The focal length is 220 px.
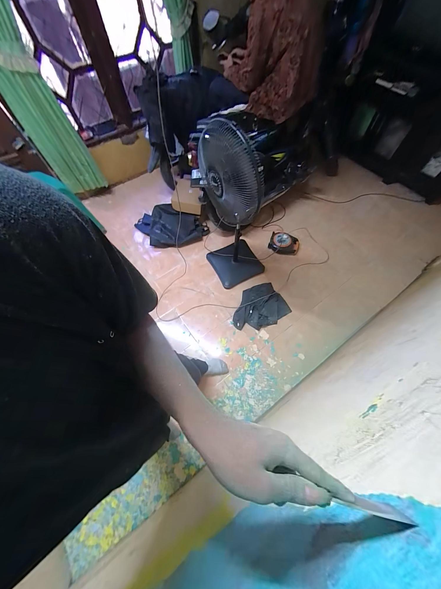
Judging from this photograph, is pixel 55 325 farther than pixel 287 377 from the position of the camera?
No

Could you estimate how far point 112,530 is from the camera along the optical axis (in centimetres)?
110.9

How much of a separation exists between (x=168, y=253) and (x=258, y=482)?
68.41 inches

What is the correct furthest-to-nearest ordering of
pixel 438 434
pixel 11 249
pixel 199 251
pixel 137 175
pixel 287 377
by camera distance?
1. pixel 137 175
2. pixel 199 251
3. pixel 287 377
4. pixel 438 434
5. pixel 11 249

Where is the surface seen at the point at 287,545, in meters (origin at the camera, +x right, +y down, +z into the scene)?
(0.092, 0.343, 0.307)

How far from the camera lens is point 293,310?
1601 millimetres

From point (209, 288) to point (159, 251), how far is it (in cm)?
53.9

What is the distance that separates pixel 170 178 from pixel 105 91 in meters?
0.649

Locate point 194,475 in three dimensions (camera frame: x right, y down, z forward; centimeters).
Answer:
(-13.1, 94.2, 117.0)

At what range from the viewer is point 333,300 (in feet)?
5.232

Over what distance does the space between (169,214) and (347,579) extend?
195.8 cm

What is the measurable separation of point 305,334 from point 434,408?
121.4cm

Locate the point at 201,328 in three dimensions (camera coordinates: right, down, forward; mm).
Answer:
(-127, 235, 1558)

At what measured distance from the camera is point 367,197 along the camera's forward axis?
7.086 ft

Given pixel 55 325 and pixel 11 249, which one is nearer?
pixel 11 249

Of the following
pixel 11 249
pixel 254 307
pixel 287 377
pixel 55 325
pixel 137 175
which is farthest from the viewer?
pixel 137 175

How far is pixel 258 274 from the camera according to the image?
66.93 inches

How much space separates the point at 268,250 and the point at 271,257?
0.070m

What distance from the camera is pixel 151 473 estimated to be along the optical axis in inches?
46.80

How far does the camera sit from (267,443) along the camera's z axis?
0.224 m

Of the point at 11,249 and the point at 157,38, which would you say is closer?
the point at 11,249

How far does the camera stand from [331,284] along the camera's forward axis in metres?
1.671

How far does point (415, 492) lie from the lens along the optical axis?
0.778ft
